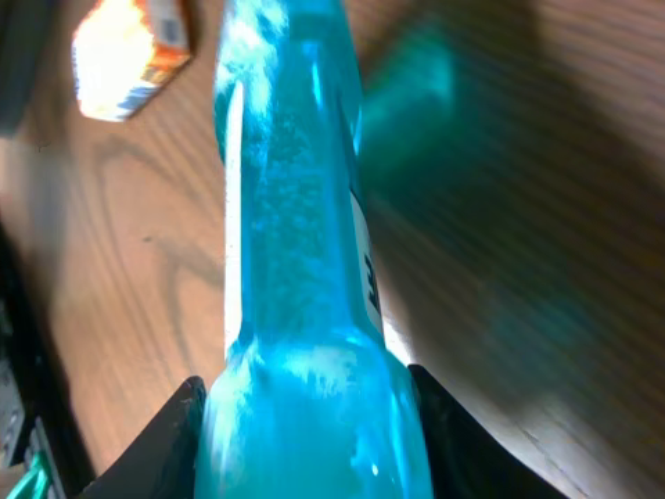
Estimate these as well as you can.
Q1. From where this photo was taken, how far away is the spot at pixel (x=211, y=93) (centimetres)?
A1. 21.0 centimetres

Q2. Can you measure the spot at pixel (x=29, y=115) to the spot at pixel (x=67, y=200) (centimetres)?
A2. 13.9 centimetres

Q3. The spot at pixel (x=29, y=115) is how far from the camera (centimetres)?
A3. 39.5 centimetres

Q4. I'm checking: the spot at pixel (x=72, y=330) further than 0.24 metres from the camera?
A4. yes

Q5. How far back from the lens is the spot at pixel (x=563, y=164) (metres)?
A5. 0.114 metres

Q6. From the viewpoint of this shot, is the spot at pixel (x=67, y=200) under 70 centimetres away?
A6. yes

